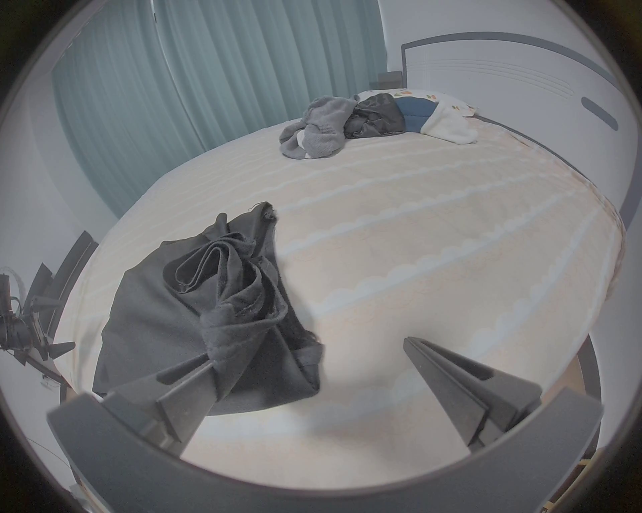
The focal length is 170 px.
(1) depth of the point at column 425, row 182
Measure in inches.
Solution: Roughly 8.5 inches.
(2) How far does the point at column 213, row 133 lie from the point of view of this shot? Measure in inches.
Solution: Roughly 45.0 inches.
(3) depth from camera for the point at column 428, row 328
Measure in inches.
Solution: Roughly 4.1 inches.
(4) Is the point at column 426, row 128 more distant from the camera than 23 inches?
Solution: No.
